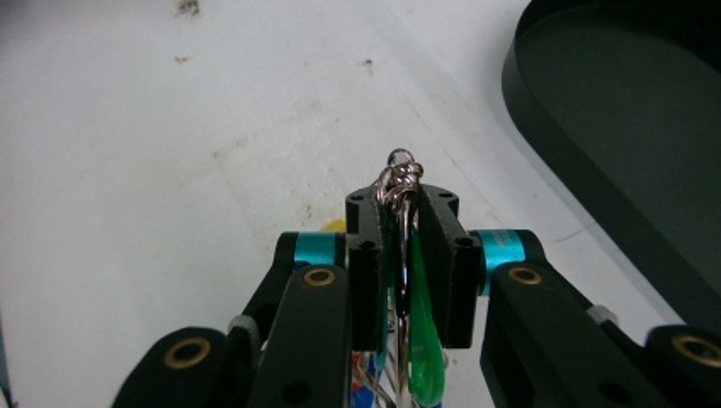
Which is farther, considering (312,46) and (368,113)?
(312,46)

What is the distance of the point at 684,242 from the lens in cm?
19.5

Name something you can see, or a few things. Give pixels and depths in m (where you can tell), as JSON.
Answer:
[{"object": "metal key rings", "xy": [403, 181]}, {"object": "green tag", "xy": [424, 340]}, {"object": "black tray", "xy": [631, 143], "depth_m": 0.220}]

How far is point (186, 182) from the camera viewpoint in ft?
0.74

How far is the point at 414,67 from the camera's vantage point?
0.25 meters

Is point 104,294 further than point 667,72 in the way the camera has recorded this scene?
No

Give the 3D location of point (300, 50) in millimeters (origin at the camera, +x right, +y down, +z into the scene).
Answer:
(-43, -110, 266)

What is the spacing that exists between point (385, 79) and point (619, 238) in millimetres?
167

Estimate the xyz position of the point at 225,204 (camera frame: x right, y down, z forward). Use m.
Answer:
(-0.080, 0.001, 0.219)

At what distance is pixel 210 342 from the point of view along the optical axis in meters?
0.06

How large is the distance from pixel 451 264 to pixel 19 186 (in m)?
0.28

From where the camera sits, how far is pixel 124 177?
23.1 centimetres

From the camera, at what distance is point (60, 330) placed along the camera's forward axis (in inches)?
7.69

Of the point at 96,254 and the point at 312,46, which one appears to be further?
the point at 312,46

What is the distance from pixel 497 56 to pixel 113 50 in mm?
283

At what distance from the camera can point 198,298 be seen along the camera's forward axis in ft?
0.65

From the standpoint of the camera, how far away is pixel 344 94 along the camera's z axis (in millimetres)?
247

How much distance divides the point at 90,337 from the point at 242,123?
5.82 inches
